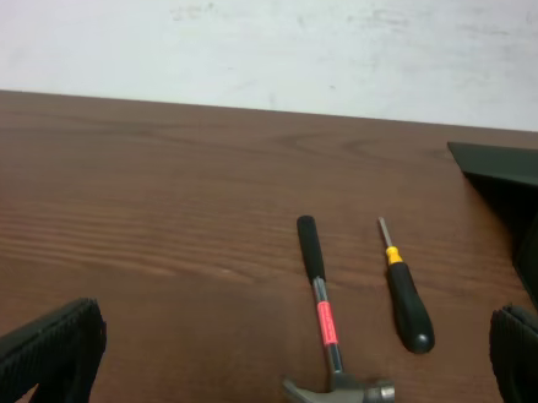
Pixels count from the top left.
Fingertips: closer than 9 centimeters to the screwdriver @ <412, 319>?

no

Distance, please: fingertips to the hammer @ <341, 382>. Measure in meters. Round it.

about 0.17 meters

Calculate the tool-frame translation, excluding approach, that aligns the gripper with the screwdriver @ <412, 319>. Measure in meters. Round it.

0.08 meters to the right / 0.14 meters down

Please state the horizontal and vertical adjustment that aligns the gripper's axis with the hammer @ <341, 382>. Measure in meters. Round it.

0.03 meters to the right / 0.14 meters down

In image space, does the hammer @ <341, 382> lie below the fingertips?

yes

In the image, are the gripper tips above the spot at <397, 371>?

yes

